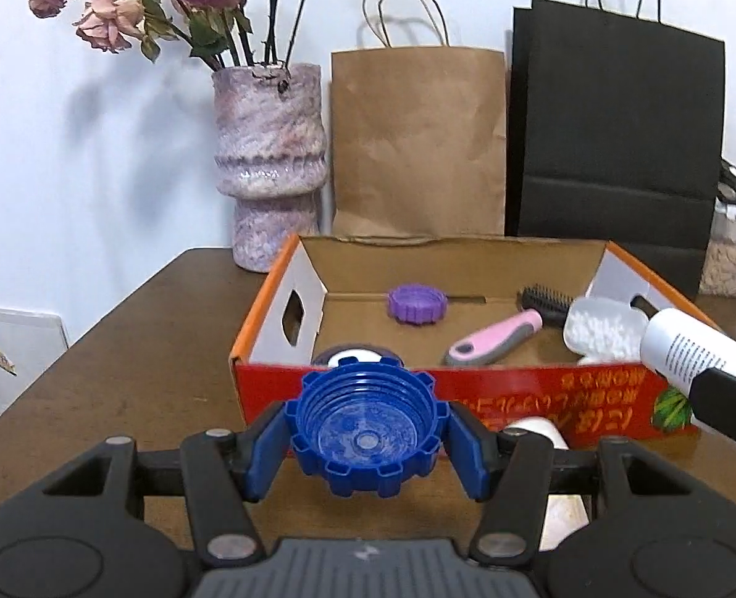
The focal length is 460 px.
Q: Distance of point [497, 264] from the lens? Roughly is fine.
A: 18 inches
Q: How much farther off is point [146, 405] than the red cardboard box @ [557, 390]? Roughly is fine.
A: 3 inches
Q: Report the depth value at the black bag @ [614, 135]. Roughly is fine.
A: 17 inches
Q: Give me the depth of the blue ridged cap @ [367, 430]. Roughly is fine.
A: 6 inches
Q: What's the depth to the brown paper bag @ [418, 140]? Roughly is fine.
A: 20 inches
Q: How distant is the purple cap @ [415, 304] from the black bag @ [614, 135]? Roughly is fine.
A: 11 inches
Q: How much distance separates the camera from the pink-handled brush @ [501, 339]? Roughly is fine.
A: 14 inches
